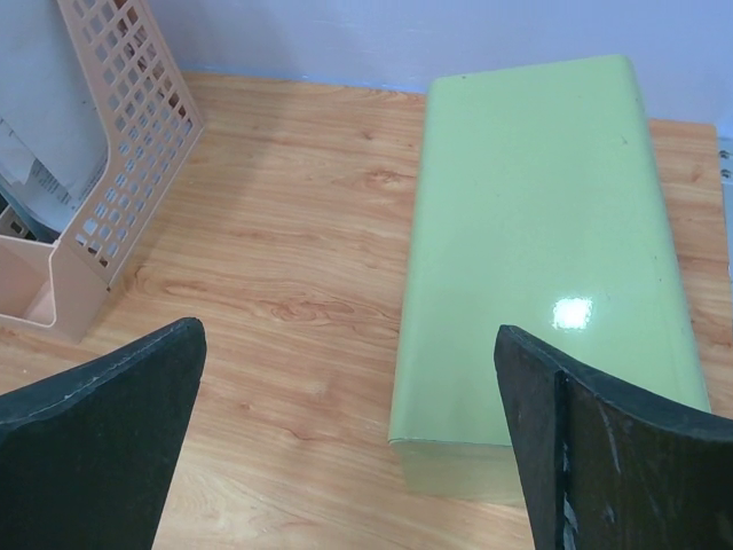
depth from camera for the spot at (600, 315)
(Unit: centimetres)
~25.4 cm
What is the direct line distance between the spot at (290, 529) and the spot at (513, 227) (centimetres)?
~29.1 cm
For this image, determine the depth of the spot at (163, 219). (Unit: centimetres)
~57.4 cm
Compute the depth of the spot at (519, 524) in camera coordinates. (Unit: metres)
~0.375 m
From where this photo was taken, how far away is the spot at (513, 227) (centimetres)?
~29.0 cm
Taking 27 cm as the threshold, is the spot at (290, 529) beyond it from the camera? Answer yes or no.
Yes
